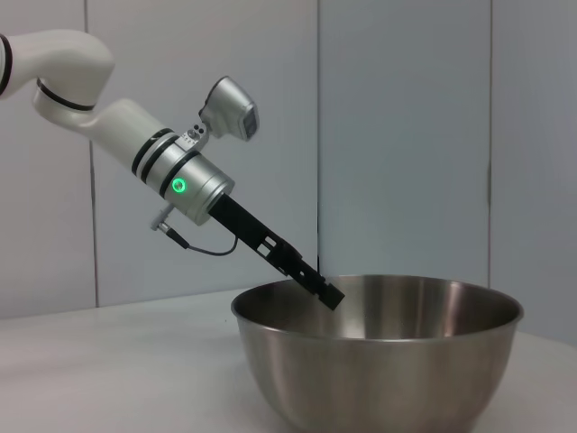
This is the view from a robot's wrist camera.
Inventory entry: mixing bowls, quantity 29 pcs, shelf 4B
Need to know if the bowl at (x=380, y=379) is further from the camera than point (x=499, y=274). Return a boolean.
False
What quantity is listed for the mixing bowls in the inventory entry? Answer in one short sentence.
The listed quantity is 29 pcs.
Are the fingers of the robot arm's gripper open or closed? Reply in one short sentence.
The gripper looks closed.
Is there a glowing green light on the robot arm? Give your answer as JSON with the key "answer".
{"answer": "yes"}
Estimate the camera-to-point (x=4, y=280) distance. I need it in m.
0.732
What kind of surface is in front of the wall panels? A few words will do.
A plain white tabletop.
